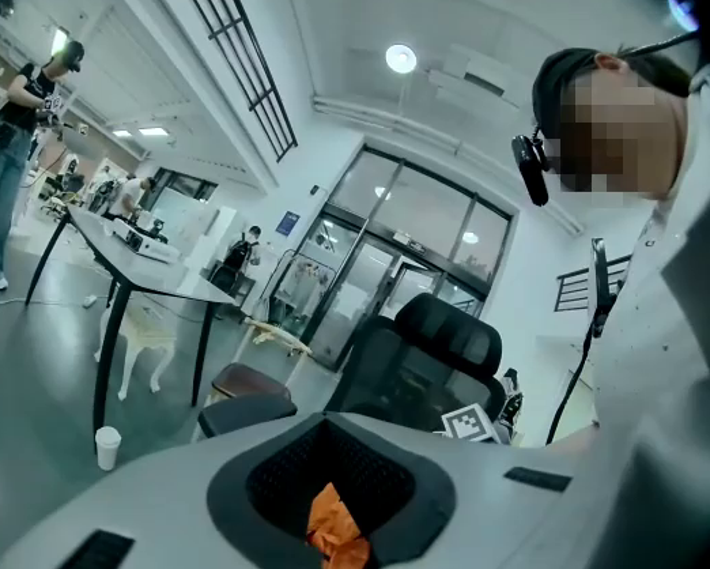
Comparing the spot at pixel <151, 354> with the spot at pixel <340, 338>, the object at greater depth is the spot at pixel <340, 338>.
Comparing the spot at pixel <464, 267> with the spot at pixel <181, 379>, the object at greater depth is the spot at pixel <464, 267>.
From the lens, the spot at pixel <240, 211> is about 362 cm away.
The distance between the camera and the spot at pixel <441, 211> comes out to 397 cm.
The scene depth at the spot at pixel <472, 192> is 399 cm.
